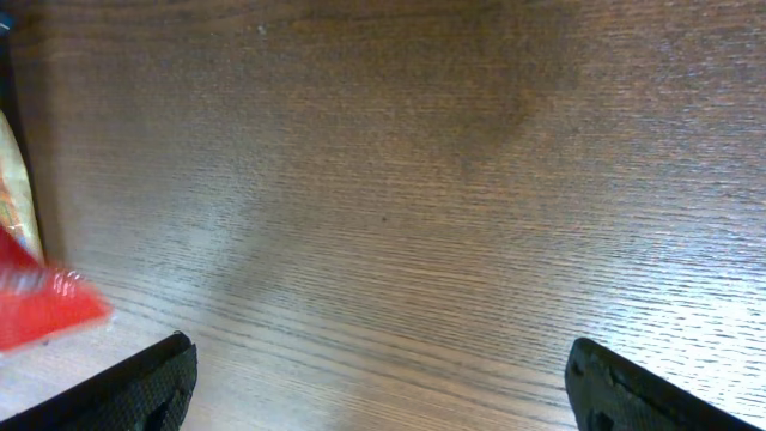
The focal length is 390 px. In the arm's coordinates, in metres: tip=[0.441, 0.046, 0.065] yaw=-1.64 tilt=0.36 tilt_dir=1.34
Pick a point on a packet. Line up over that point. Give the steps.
Packet: pixel (43, 304)
Where the gripper would land: (441, 241)
Error right in the image ≈ -0.105 m
Error up in the image ≈ -0.003 m
Image right, in the arm's axes = (cos(yaw), sin(yaw)) = (cos(-1.64), sin(-1.64)) = (-0.069, -0.998)
Image up, in the arm's axes = (-sin(yaw), cos(yaw)) = (0.998, -0.069)
Move = error right · image right + error up · image up = -0.105 · (-0.069, -0.998) + (-0.003) · (0.998, -0.069) = (0.004, 0.105) m
Target = tip + move = (0.441, 0.046) + (0.004, 0.105) = (0.445, 0.151) m
Distance to move = √(0.004² + 0.105²) = 0.105 m
Lined up already (within 0.02 m)? 0.105 ≥ 0.02, so no
